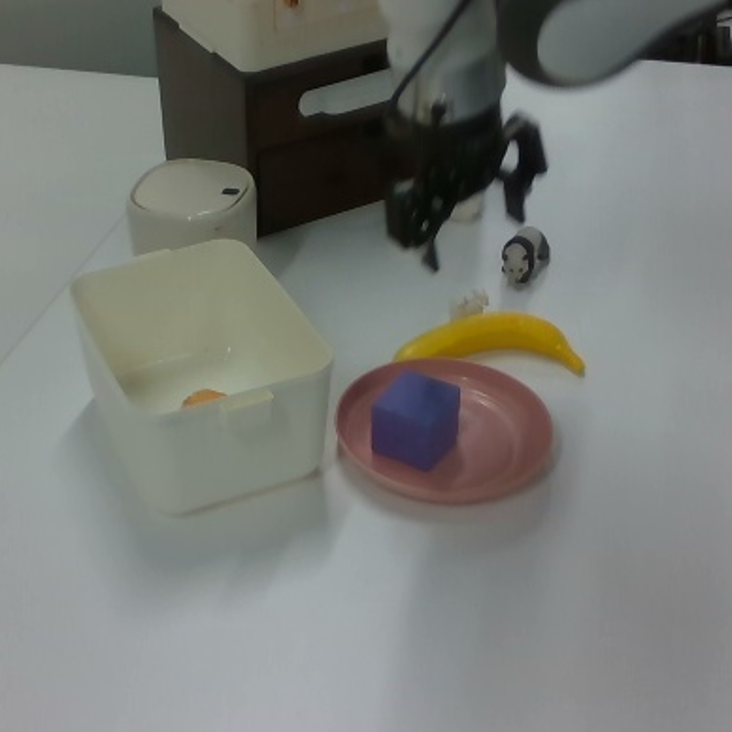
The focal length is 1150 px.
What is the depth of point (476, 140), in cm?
92.6
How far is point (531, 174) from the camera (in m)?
1.02
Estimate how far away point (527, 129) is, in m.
0.98
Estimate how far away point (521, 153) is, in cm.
102.0
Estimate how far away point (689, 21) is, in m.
0.76
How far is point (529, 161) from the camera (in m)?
1.02
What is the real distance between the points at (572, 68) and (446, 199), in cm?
22.4
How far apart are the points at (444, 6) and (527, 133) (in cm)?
19.1
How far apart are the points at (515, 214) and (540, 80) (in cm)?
26.4
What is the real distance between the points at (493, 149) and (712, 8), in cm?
22.1
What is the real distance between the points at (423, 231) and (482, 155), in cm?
9.0
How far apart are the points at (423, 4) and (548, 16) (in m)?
0.11
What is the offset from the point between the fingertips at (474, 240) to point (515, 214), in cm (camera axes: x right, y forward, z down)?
3.7, -0.4, -2.4
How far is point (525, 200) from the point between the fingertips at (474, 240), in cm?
5.6
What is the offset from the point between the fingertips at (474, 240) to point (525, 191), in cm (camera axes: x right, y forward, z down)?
4.1, -1.9, -4.2
